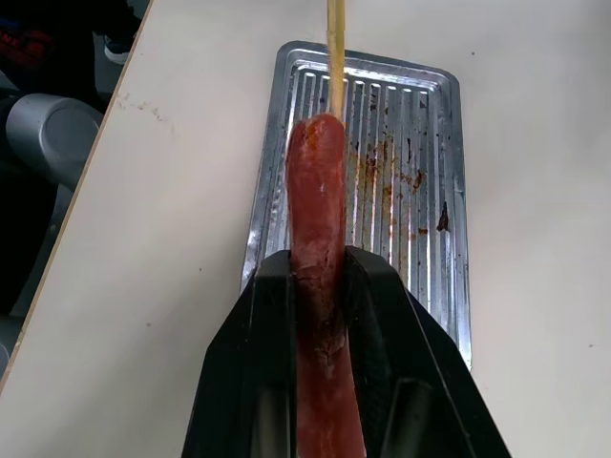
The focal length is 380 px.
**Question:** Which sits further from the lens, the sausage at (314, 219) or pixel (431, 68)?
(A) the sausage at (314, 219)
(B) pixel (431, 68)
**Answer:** B

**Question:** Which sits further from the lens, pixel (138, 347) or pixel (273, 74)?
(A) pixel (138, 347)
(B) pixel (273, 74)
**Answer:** B

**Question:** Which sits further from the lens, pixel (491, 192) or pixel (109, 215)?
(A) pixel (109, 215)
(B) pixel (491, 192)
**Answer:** B

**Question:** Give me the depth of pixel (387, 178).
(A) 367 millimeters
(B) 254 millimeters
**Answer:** B

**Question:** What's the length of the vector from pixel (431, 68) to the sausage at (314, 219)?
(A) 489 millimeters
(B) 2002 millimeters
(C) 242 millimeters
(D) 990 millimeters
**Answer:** C

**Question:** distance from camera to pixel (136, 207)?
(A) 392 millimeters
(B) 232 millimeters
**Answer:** B

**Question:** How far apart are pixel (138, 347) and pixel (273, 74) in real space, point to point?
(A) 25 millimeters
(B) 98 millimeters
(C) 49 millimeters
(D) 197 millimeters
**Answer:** D

